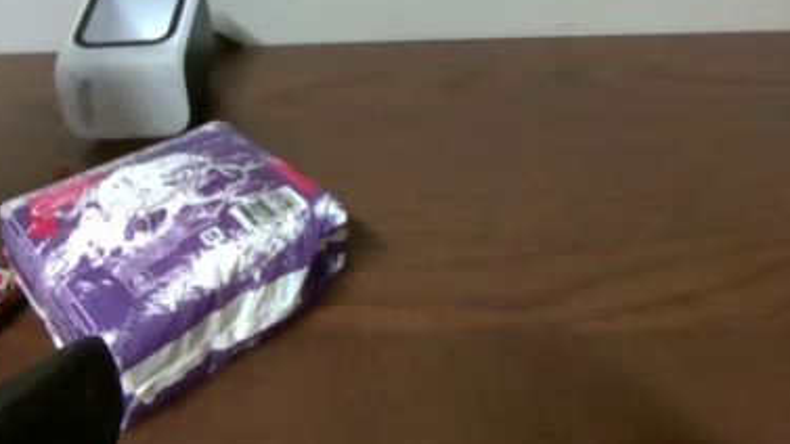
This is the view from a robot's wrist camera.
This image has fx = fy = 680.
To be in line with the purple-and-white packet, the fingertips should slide 11.5 cm to the left.
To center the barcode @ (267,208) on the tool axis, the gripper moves 8.3 cm to the left and 8.2 cm down.
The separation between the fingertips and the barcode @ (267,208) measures 22.6 cm.
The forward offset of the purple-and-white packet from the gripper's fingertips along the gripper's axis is 16.4 cm.
